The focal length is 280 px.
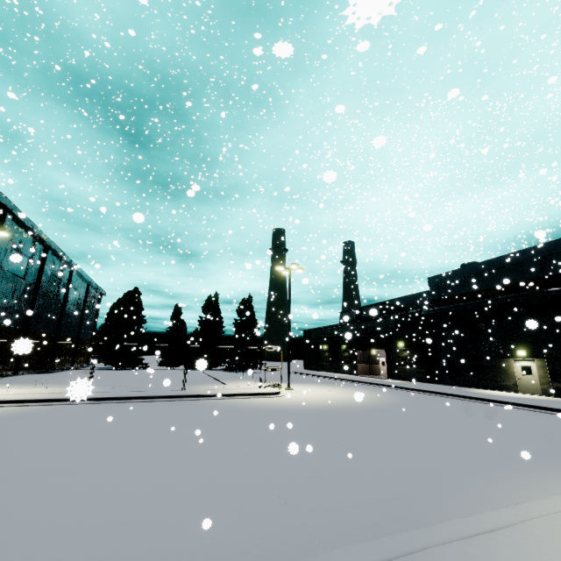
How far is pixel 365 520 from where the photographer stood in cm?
466

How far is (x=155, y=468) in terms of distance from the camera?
261 inches

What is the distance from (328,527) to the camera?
445 centimetres

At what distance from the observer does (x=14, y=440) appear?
8586mm

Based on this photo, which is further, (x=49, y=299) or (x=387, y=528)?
(x=49, y=299)

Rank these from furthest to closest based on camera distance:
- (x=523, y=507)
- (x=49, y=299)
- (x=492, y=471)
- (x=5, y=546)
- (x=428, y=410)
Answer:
(x=49, y=299) → (x=428, y=410) → (x=492, y=471) → (x=523, y=507) → (x=5, y=546)

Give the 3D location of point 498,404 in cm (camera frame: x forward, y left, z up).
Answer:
(1667, -1295, -737)

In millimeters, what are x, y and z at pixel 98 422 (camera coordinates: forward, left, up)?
(10898, 7067, -5534)

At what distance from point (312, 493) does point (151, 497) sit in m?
3.09

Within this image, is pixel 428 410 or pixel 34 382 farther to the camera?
pixel 34 382

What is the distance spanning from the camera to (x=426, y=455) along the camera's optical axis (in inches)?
310

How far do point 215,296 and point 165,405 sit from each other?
37645 mm

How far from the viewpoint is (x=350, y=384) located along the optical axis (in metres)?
28.4

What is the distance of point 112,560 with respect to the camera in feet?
12.0

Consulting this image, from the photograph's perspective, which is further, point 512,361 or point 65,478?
point 512,361

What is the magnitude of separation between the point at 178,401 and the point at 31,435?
7.80m

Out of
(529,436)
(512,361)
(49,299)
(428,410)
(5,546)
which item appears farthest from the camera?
(49,299)

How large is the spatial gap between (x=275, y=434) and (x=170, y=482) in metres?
4.52

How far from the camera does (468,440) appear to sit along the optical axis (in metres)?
9.41

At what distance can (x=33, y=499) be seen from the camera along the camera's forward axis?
17.0 ft

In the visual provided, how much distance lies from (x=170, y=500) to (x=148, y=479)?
3.76 ft

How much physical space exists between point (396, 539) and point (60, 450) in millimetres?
8759

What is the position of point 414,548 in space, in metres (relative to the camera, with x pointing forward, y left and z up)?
(3.54, -1.69, -3.38)
